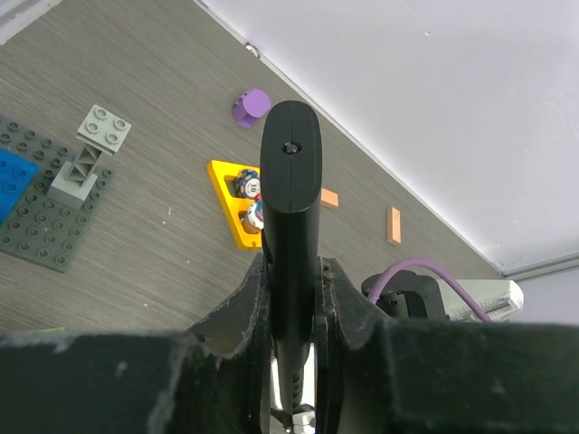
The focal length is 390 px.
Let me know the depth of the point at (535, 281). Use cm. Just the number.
100.5
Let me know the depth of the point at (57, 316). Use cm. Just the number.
38.0
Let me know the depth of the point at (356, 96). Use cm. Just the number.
75.9
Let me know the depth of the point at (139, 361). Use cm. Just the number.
3.3
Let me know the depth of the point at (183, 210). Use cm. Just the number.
50.4
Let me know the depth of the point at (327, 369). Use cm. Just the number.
7.9
